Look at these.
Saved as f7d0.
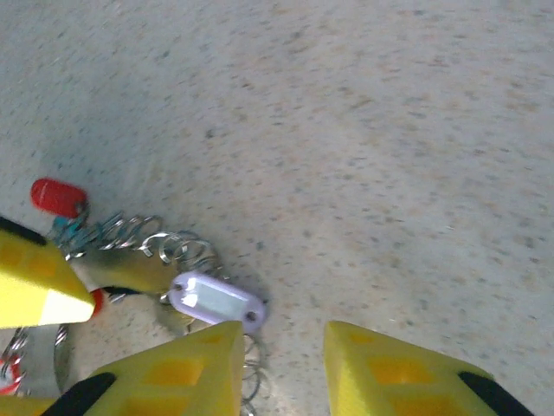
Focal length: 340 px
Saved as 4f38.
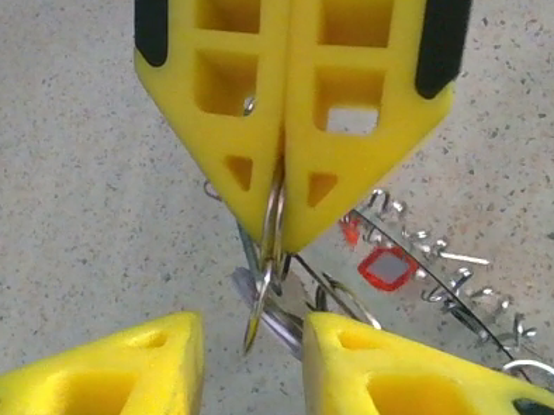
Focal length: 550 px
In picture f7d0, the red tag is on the left.
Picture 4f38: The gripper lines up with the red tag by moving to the right.
